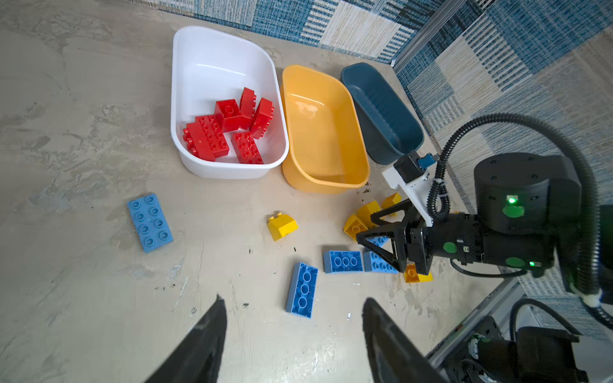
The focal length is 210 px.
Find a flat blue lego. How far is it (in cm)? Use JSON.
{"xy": [150, 222], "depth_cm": 26.8}
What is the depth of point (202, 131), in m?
0.318
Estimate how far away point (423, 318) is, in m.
0.403
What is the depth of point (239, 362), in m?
0.260
